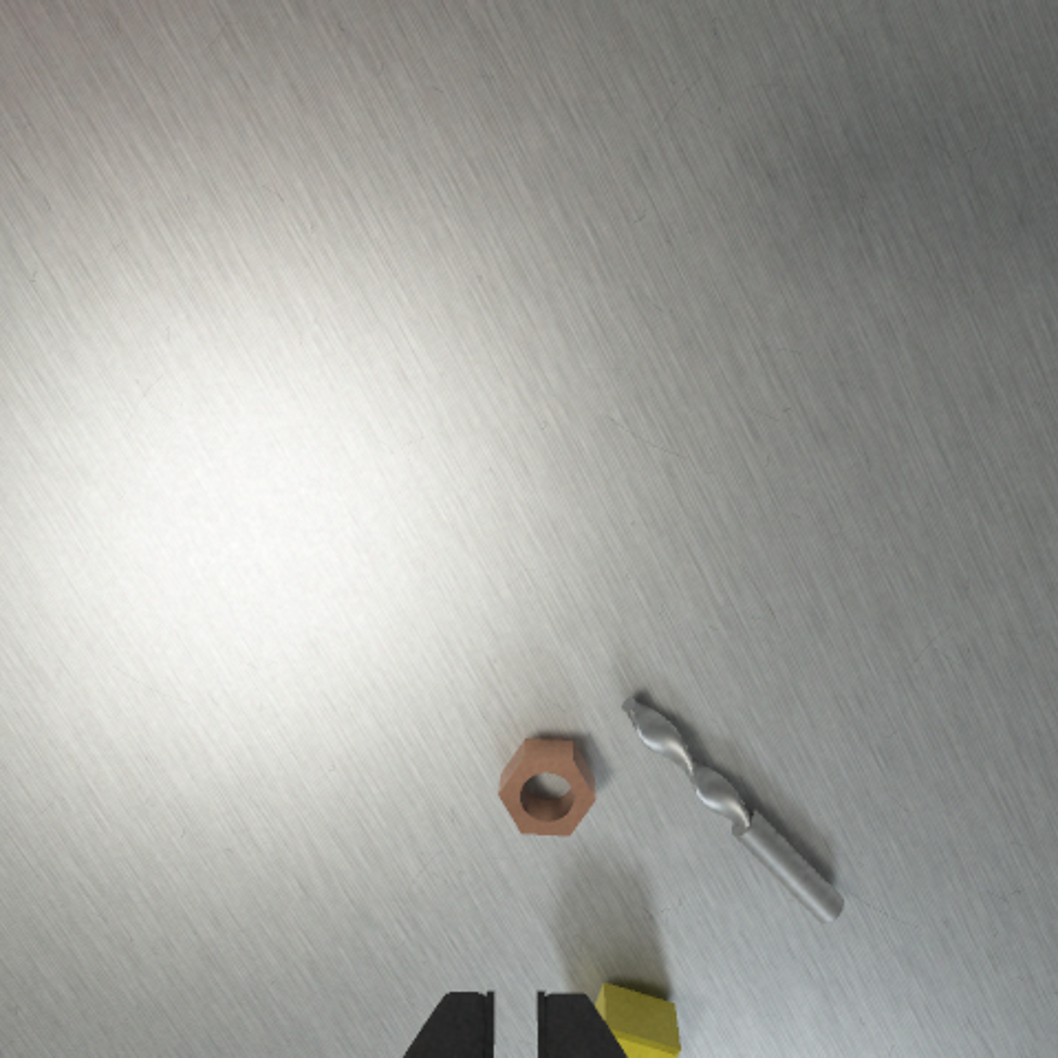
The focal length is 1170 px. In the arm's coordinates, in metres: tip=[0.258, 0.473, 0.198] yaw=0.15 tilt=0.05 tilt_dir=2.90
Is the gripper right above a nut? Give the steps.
Nut: pixel (541, 810)
Going straight down, the gripper lands at: (546, 541)
Error right in the image ≈ -0.002 m
Error up in the image ≈ -0.085 m
Image right, in the arm's axes = (cos(yaw), sin(yaw)) = (cos(0.15), sin(0.15)) = (0.989, 0.149)
Image up, in the arm's axes = (-sin(yaw), cos(yaw)) = (-0.149, 0.989)
Move = error right · image right + error up · image up = -0.002 · (0.989, 0.149) + (-0.085) · (-0.149, 0.989) = (0.011, -0.084) m
Target = tip + move = (0.258, 0.473) + (0.011, -0.084) = (0.269, 0.389) m
Length of the move = √(0.011² + (-0.084)²) = 0.085 m
Lined up (within 0.02 m)? 0.085 ≥ 0.02, so no
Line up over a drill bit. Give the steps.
Drill bit: pixel (743, 818)
Going straight down, the gripper lands at: (546, 541)
Error right in the image ≈ 0.060 m
Error up in the image ≈ -0.085 m
Image right, in the arm's axes = (cos(yaw), sin(yaw)) = (cos(0.15), sin(0.15)) = (0.989, 0.149)
Image up, in the arm's axes = (-sin(yaw), cos(yaw)) = (-0.149, 0.989)
Move = error right · image right + error up · image up = 0.060 · (0.989, 0.149) + (-0.085) · (-0.149, 0.989) = (0.072, -0.075) m
Target = tip + move = (0.258, 0.473) + (0.072, -0.075) = (0.330, 0.398) m
Length of the move = √(0.072² + (-0.075)²) = 0.104 m
Lined up before moving (within 0.02 m)? 0.104 ≥ 0.02, so no
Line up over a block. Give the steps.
Block: pixel (640, 1021)
Going straight down, the gripper lands at: (546, 541)
Error right in the image ≈ 0.029 m
Error up in the image ≈ -0.154 m
Image right, in the arm's axes = (cos(yaw), sin(yaw)) = (cos(0.15), sin(0.15)) = (0.989, 0.149)
Image up, in the arm's axes = (-sin(yaw), cos(yaw)) = (-0.149, 0.989)
Move = error right · image right + error up · image up = 0.029 · (0.989, 0.149) + (-0.154) · (-0.149, 0.989) = (0.052, -0.148) m
Target = tip + move = (0.258, 0.473) + (0.052, -0.148) = (0.310, 0.325) m
Length of the move = √(0.052² + (-0.148)²) = 0.157 m
Lined up before moving (within 0.02 m)? 0.157 ≥ 0.02, so no
